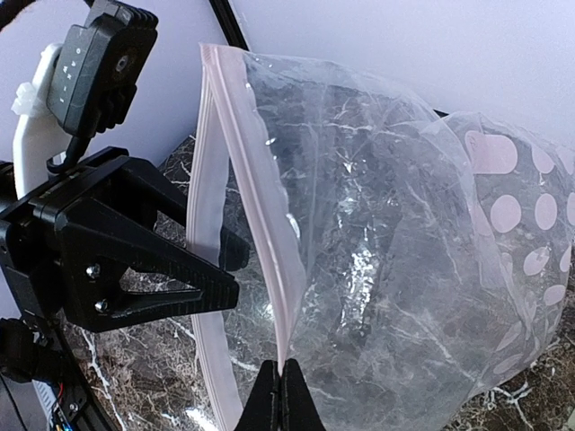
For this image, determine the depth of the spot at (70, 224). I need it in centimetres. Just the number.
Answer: 9.8
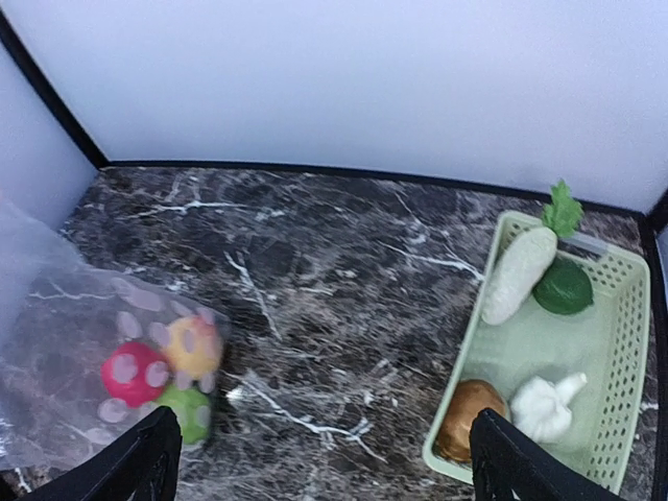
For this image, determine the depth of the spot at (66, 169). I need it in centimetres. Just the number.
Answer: 67.9
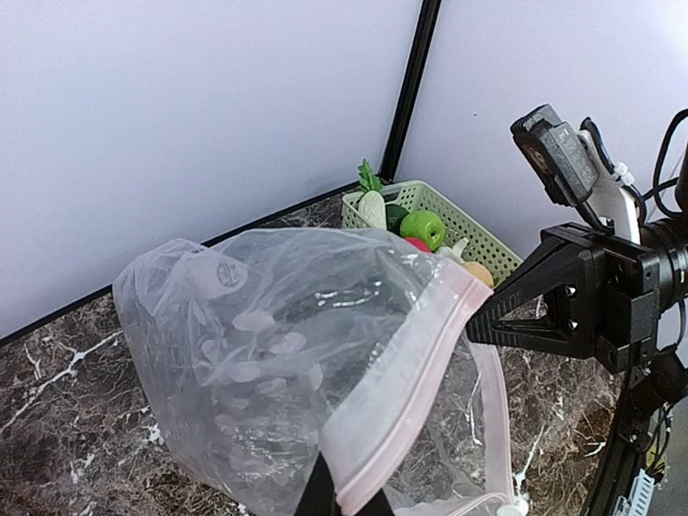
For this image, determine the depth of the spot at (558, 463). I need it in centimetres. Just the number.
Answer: 39.0
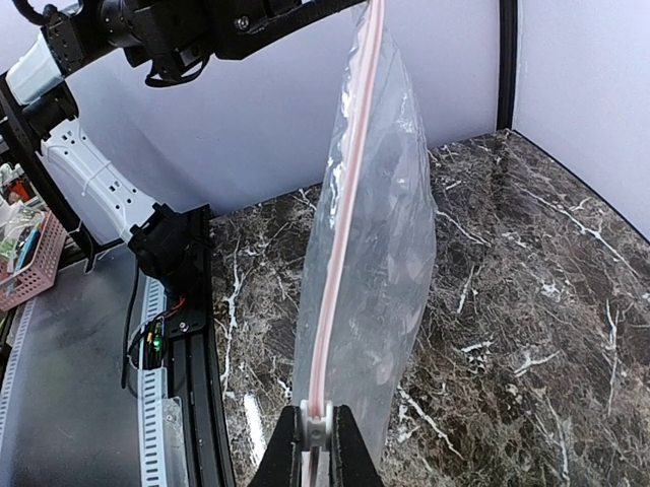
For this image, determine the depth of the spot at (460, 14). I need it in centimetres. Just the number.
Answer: 55.4
